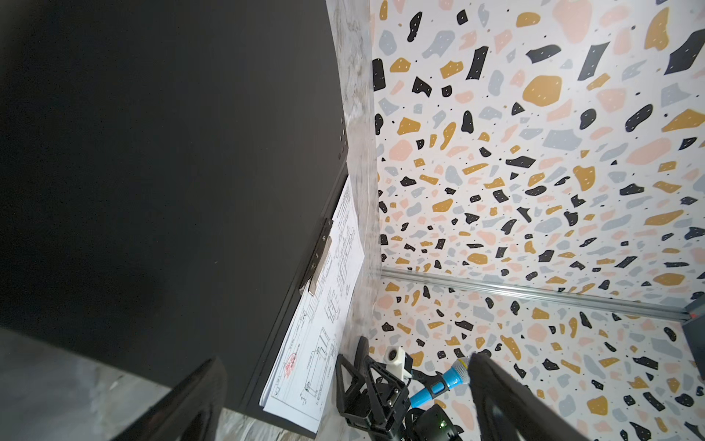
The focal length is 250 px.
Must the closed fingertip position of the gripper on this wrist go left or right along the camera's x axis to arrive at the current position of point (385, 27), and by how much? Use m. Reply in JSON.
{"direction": "right", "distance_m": 0.072}

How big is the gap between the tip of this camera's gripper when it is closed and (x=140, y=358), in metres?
0.09

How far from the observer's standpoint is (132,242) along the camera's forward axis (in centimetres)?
10.0

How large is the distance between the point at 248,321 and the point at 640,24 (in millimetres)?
675

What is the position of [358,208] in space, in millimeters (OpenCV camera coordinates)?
(22, -43, 488)

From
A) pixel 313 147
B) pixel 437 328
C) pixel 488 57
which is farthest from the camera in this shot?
pixel 437 328

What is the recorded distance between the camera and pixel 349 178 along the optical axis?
387 mm

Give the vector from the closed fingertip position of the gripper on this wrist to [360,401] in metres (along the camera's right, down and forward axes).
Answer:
(0.022, 0.209, 0.309)

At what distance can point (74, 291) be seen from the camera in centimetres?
8.4

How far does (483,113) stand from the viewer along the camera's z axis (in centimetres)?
52.8

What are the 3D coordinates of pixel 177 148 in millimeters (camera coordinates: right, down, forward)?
(-77, -36, 111)

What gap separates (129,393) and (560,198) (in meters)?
0.83

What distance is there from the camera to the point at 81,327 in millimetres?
87

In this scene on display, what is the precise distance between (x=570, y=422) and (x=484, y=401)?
0.94m

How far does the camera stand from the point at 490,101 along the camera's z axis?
1.670ft

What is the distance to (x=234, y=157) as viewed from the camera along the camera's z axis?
144 millimetres

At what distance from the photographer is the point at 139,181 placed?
0.10 metres

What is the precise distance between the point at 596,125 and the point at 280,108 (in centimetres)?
64.3

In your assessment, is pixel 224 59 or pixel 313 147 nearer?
pixel 224 59

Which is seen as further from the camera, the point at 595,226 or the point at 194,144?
the point at 595,226

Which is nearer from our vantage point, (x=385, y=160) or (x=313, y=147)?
(x=313, y=147)

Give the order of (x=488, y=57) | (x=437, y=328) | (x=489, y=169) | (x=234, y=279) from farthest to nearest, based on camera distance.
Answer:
(x=437, y=328) > (x=489, y=169) > (x=488, y=57) > (x=234, y=279)

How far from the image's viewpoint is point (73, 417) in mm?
90

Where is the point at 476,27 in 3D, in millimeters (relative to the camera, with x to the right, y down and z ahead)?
(228, -340, 435)

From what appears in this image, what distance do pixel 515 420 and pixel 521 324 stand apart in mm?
973

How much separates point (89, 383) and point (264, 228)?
0.370 feet

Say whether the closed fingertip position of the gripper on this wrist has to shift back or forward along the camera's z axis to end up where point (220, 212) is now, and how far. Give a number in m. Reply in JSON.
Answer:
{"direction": "forward", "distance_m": 0.046}
